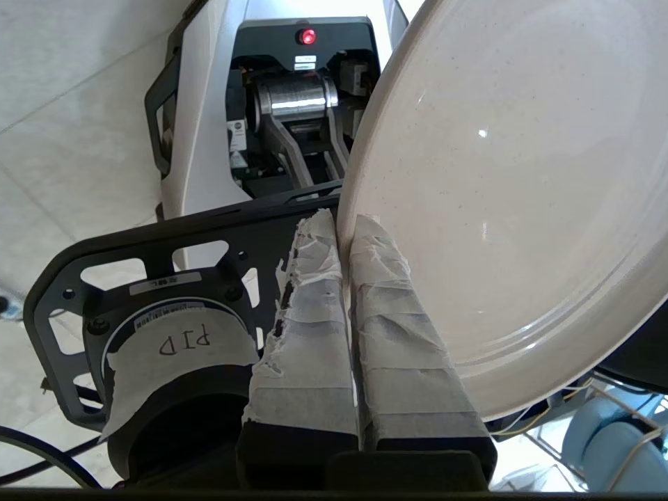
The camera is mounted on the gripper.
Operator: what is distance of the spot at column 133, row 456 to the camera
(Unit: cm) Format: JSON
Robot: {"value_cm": 18.8}
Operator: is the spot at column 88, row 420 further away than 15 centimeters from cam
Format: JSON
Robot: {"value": true}
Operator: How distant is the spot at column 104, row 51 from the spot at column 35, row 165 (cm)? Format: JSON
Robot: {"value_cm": 28.5}
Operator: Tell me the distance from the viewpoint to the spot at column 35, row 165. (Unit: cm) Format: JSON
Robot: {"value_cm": 92.4}
